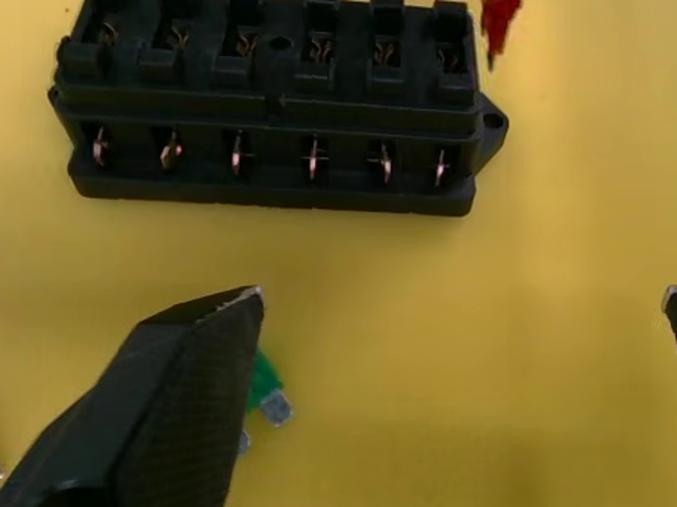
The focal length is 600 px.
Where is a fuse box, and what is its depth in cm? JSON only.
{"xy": [276, 93], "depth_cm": 12.8}
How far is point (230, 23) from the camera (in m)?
0.136
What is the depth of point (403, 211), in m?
0.144
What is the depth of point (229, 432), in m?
0.082
